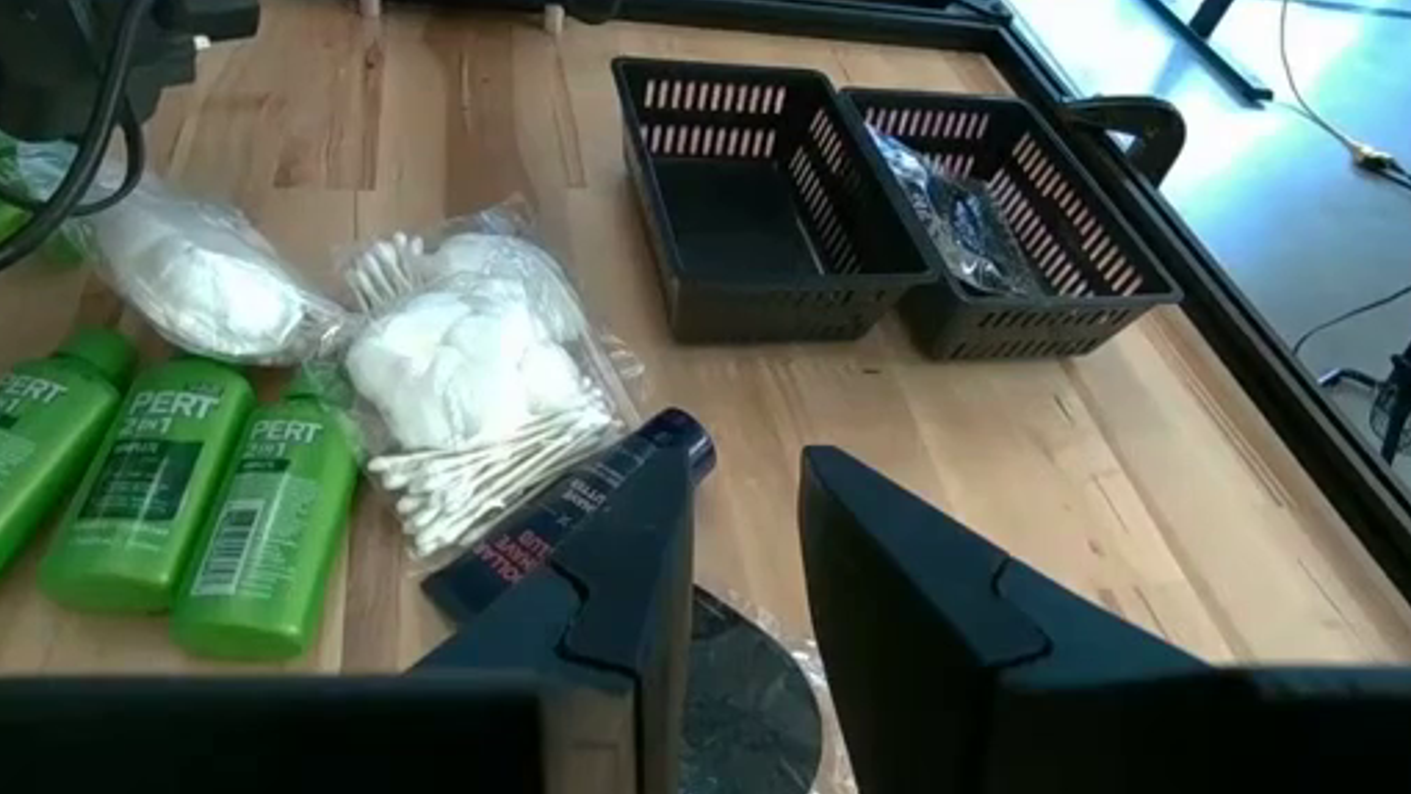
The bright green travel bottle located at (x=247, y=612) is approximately 0.036 m in width.
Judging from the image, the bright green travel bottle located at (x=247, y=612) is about 0.079 m long.
